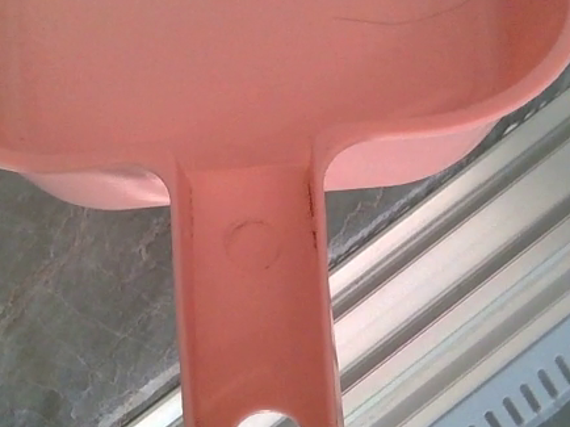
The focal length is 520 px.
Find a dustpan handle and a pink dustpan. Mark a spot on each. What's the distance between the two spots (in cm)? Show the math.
Dustpan handle: pixel (254, 315), depth: about 8.4 cm
Pink dustpan: pixel (231, 92), depth: about 11.9 cm
Gap in the image plane: about 5.0 cm
Depth gap = 11.9 - 8.4 = 3.5 cm
Straight-line distance = sqrt(gap in the image plane^2 + depth gap^2) = sqrt(5.0^2 + 3.5^2) = 6.1 cm
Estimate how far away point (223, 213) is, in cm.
8.6
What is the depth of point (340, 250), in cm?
22.2
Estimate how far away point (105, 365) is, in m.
0.212
